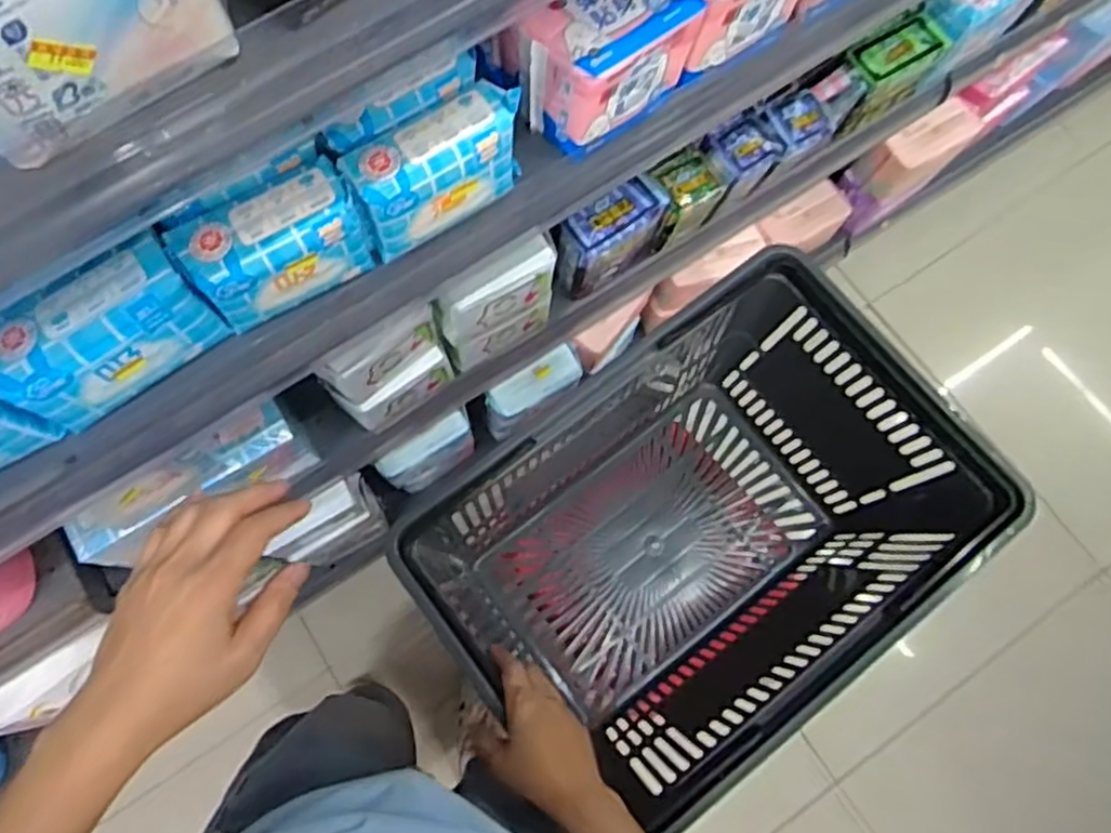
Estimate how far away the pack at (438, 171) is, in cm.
50.0
